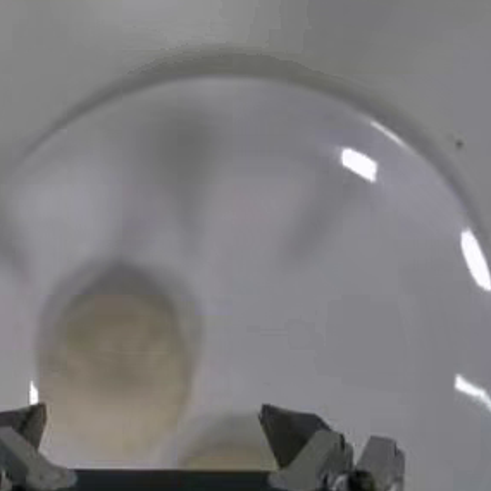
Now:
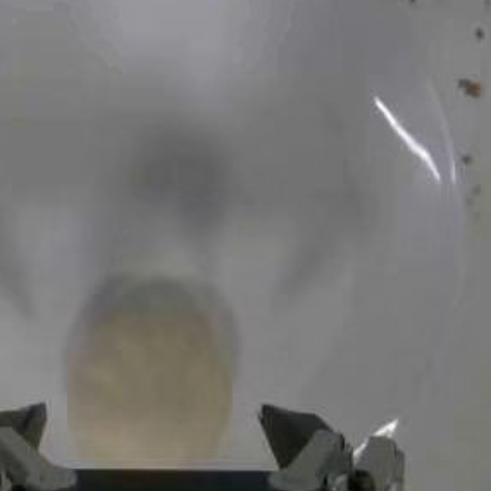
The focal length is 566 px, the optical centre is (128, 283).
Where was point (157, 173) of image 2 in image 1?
[231, 318]
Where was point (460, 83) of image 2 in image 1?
out of view
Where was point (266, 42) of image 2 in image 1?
[327, 198]
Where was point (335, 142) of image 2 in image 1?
[390, 282]
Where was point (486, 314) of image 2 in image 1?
out of view
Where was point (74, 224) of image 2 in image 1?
[159, 368]
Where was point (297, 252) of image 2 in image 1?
[356, 381]
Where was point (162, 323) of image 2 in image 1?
[237, 449]
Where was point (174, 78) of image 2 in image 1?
[245, 234]
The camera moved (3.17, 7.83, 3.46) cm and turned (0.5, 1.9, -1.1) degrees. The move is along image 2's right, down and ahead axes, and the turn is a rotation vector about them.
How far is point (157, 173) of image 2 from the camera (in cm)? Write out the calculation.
Same point in image 1: (231, 318)
Lens distortion: small
Without the rotation = (231, 318) rotated by (-0.5, -1.9, 1.1) degrees = (211, 325)
Disparity in y = 325 - 173 = 152 px
Pixels from centre = 325 - 283 = 42 px
Depth = (focal length · move down - pixels from centre · move ahead) / disparity = (566 · 7.83 - 42 · 3.46) / 152 = (4431.78 - 145.32) / 152 = 4286.46 / 152 = 28.2 cm
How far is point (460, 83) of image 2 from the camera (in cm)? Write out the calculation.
Same point in image 1: out of view, so can't triangulate
Depth by eye ≈ 30.9 cm
